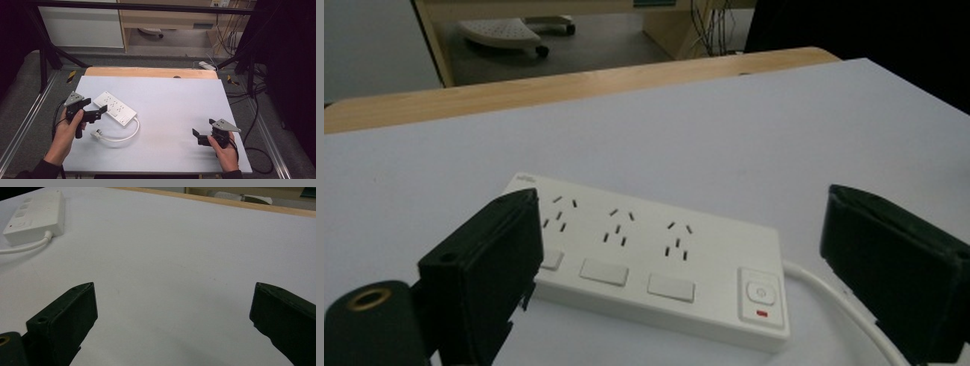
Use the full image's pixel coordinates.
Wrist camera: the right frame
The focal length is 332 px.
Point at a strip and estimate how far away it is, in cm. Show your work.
Location: (651, 259)
Edge pixels: (634, 319), (660, 204)
Apparent size = sqrt((660 - 634)**2 + (319 - 204)**2) = 118 px
Physical size ~ 8.7 cm
Distance = focal length * physical size / apparent size = 332 * 8.7 / 118 = 24.5 cm
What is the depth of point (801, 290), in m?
0.250
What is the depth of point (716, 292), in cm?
21.4
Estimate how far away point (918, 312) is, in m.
0.067
